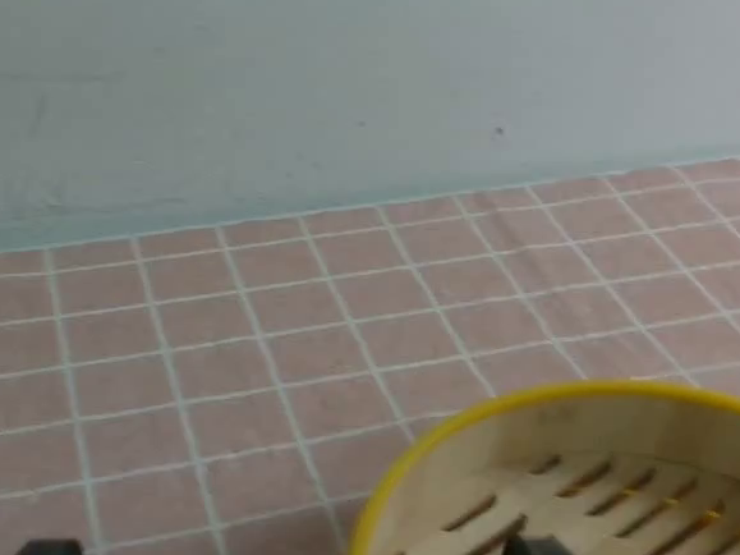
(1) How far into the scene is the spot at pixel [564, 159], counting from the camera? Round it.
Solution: Roughly 71 centimeters
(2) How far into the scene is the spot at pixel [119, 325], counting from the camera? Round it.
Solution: Roughly 58 centimeters
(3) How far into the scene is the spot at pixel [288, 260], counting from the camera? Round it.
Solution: Roughly 63 centimeters
